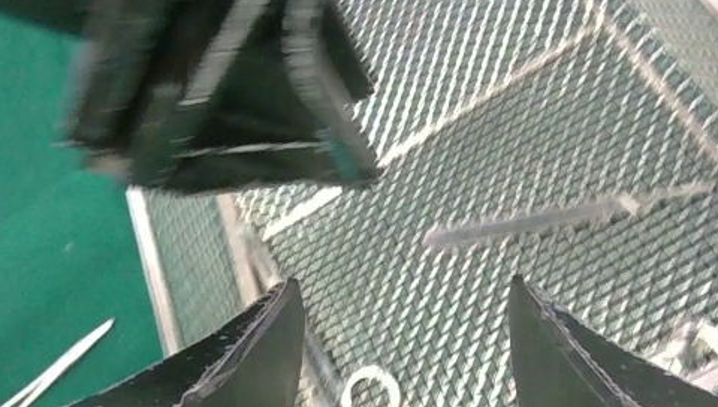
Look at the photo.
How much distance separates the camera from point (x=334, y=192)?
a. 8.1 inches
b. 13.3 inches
b. 13.3 inches
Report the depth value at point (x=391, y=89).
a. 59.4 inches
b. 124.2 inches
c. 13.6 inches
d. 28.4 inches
c. 13.6 inches
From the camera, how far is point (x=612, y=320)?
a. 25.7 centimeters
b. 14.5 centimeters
a. 25.7 centimeters
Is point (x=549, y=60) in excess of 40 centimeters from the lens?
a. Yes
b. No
b. No
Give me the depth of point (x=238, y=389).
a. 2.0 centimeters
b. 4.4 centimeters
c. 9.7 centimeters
c. 9.7 centimeters
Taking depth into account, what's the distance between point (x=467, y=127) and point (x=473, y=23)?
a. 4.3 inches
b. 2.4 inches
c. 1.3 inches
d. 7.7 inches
b. 2.4 inches
